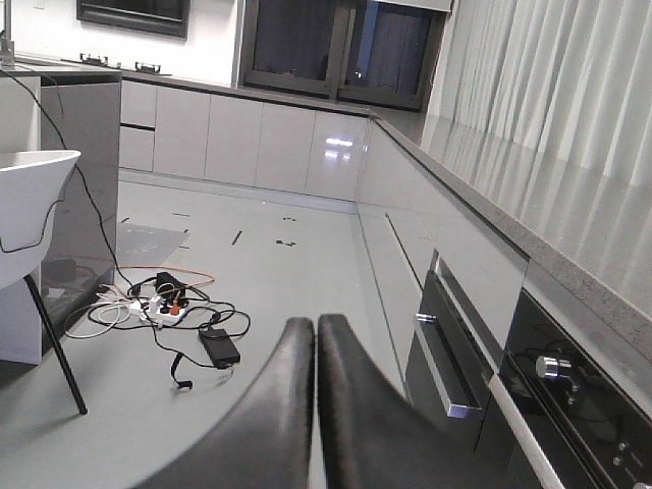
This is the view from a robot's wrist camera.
**Question:** Estimate the camera's range to the spot at <397, 243>.
A) 6.8 ft B) 23.2 ft C) 12.6 ft D) 3.7 ft
**Answer:** A)

**Question:** Estimate the camera's range to the spot at <503, 93>.
A) 6.3 ft B) 9.2 ft
**Answer:** B)

**Question:** Estimate the camera's range to the spot at <562, 326>.
A) 2.4 ft B) 0.5 ft C) 1.1 ft
**Answer:** A)

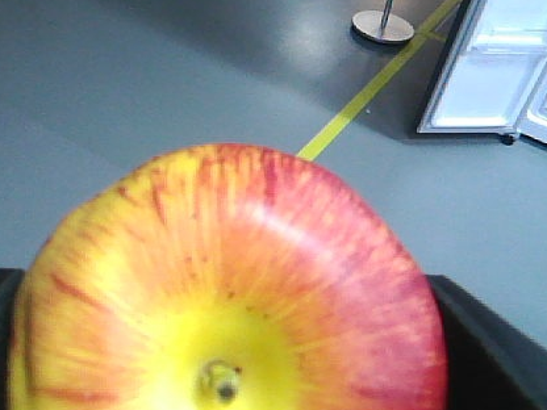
**Question:** Estimate the camera's range to the spot at <376, 369>.
A) 0.2 ft B) 0.3 ft
**Answer:** B)

**Question:** Estimate the camera's range to the spot at <151, 133>.
A) 19.1 ft B) 32.3 ft C) 11.3 ft D) 6.6 ft
**Answer:** D)

**Question:** Estimate the camera's range to the spot at <496, 101>.
A) 7.2 ft B) 12.7 ft
**Answer:** A)

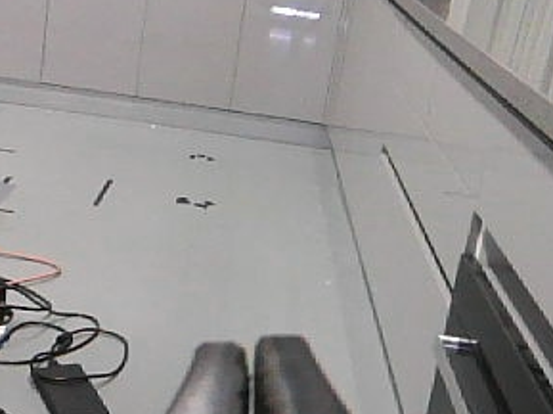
**Question:** Estimate the camera's range to the spot at <213, 43>.
A) 6.2 ft B) 12.6 ft
**Answer:** B)

**Question:** Estimate the camera's range to the spot at <398, 257>.
A) 4.0 ft B) 6.8 ft
**Answer:** B)

**Question:** Estimate the camera's range to the spot at <331, 269>.
A) 5.7 ft B) 2.4 ft C) 3.7 ft D) 8.9 ft
**Answer:** D)

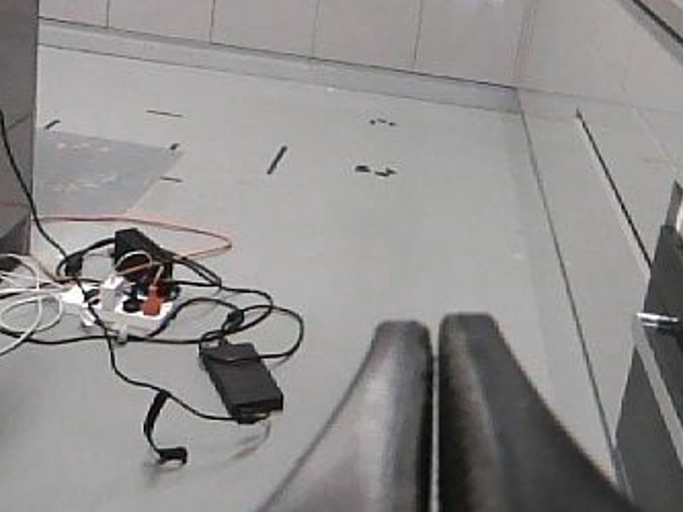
**Question:** Estimate the camera's range to the spot at <5, 197>.
A) 4.3 ft B) 7.0 ft
**Answer:** B)

**Question:** Estimate the camera's range to the spot at <148, 62>.
A) 2.9 ft B) 12.7 ft C) 6.0 ft
**Answer:** B)

**Question:** Estimate the camera's range to the spot at <460, 324>.
A) 0.4 ft B) 0.7 ft
**Answer:** A)

